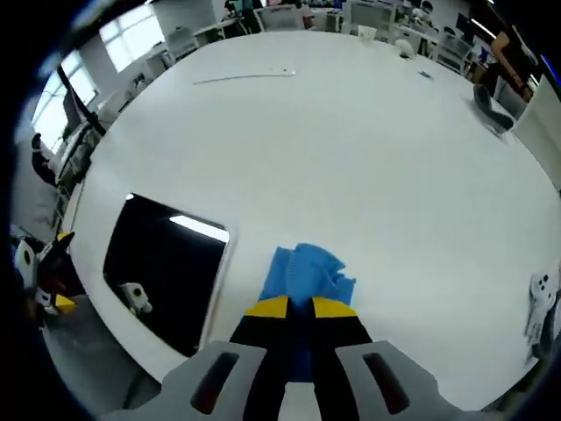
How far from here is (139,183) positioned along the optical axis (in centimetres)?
23.7

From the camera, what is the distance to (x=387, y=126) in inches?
9.34

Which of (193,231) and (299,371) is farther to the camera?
(193,231)

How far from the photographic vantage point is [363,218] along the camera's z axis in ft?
0.60

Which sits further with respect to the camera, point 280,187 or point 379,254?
point 280,187

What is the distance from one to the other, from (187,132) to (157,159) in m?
0.07

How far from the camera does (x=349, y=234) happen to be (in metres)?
0.18

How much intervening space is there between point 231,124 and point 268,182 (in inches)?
5.45

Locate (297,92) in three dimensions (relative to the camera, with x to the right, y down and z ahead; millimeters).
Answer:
(12, -221, 285)

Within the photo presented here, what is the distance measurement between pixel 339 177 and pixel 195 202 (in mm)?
178

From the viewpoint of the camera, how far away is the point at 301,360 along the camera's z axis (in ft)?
0.29

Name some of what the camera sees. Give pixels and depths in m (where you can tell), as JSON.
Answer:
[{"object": "dark rectangular mirror", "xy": [161, 267]}, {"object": "blue cleaning cloth", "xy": [303, 277], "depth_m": 0.108}]

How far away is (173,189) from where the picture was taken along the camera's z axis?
221 millimetres

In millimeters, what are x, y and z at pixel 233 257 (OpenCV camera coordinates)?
(-58, 45, 179)

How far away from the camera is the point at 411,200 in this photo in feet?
0.61

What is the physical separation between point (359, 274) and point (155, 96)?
2.423ft

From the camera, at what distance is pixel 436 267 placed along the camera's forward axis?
15.4cm

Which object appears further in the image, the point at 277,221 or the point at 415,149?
the point at 415,149
